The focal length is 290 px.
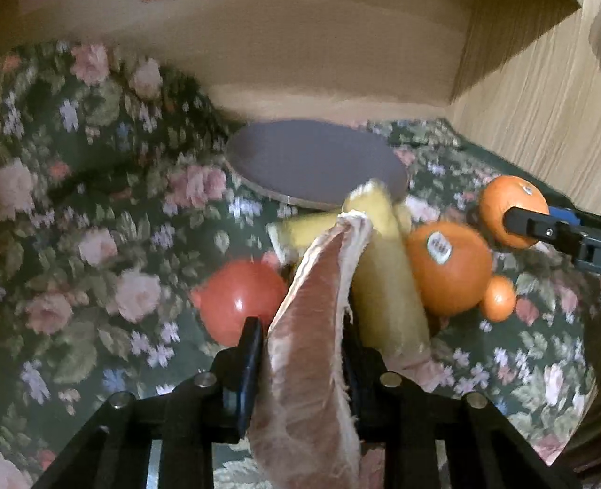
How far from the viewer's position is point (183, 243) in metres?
0.208

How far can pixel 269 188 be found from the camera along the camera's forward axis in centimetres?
25.3

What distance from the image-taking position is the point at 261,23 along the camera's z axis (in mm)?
287

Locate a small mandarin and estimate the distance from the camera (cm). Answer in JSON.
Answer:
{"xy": [499, 299], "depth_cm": 16.0}

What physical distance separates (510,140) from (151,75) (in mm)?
504

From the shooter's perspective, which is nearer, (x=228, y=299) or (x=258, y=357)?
(x=258, y=357)

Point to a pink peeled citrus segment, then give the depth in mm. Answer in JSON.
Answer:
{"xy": [313, 325], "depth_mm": 94}

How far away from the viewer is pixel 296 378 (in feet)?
0.274

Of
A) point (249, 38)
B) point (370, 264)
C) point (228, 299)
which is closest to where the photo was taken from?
point (228, 299)

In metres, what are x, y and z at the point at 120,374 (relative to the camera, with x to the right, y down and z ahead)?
(-0.095, 0.068, 0.119)

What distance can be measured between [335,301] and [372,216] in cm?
7.8

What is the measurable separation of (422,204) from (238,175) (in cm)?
18.3

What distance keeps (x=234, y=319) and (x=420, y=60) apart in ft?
1.595

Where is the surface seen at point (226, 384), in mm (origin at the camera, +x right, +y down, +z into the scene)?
(-22, 41, 77)

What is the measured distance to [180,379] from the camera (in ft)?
0.414

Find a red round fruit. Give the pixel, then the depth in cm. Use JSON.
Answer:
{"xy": [243, 301], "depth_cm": 12.6}

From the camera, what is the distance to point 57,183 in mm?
190

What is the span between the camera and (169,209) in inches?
9.29

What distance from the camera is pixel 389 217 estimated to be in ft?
0.537

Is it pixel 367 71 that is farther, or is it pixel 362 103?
pixel 362 103
